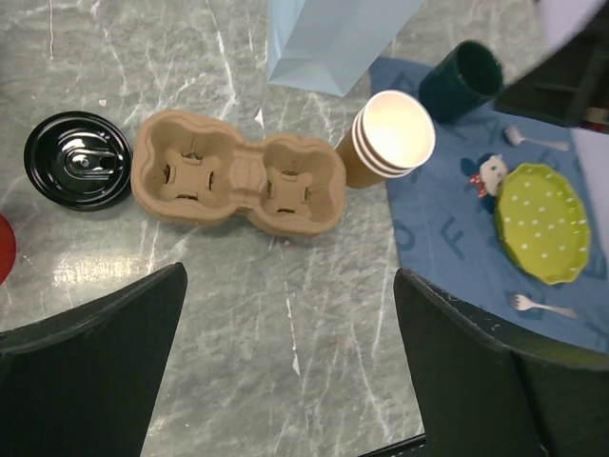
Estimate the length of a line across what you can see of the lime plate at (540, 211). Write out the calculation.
True size ≈ 19.4 cm
Edge pixels: (526, 163), (558, 283)
Size in pixels = √((558 − 526)² + (283 − 163)²) = 124 px
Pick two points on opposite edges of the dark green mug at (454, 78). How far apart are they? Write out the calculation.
True size ≈ 8.0 cm
Edge pixels: (440, 63), (481, 105)
Size in pixels = √((481 − 440)² + (105 − 63)²) = 59 px
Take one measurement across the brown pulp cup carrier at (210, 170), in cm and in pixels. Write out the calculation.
True size ≈ 21.3 cm
Edge pixels: (133, 161), (344, 186)
Size in pixels = √((344 − 133)² + (186 − 161)²) = 212 px
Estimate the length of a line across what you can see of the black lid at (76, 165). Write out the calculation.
True size ≈ 9.2 cm
Edge pixels: (74, 208), (80, 111)
Size in pixels = √((80 − 74)² + (208 − 111)²) = 97 px
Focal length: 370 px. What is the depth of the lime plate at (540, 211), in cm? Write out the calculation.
Distance from the camera = focal length × true size / size in pixels = 370 × 19.4 / 124 = 57.9 cm
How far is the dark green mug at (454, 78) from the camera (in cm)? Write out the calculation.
Distance from the camera = focal length × true size / size in pixels = 370 × 8.0 / 59 = 50.2 cm
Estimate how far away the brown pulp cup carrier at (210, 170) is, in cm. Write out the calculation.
Distance from the camera = focal length × true size / size in pixels = 370 × 21.3 / 212 = 37.2 cm
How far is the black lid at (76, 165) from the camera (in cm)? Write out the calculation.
Distance from the camera = focal length × true size / size in pixels = 370 × 9.2 / 97 = 35.1 cm
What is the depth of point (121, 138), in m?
0.364
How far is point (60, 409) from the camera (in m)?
0.074
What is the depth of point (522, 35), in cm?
70.1
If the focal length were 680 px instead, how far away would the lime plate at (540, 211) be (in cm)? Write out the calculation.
Distance from the camera = focal length × true size / size in pixels = 680 × 19.4 / 124 = 106.4 cm
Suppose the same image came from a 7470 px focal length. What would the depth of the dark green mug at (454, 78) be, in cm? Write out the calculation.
Distance from the camera = focal length × true size / size in pixels = 7470 × 8.0 / 59 = 1012.9 cm
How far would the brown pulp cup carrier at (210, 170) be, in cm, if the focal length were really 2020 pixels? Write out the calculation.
Distance from the camera = focal length × true size / size in pixels = 2020 × 21.3 / 212 = 203.0 cm
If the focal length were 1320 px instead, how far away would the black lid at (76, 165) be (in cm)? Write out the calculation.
Distance from the camera = focal length × true size / size in pixels = 1320 × 9.2 / 97 = 125.2 cm
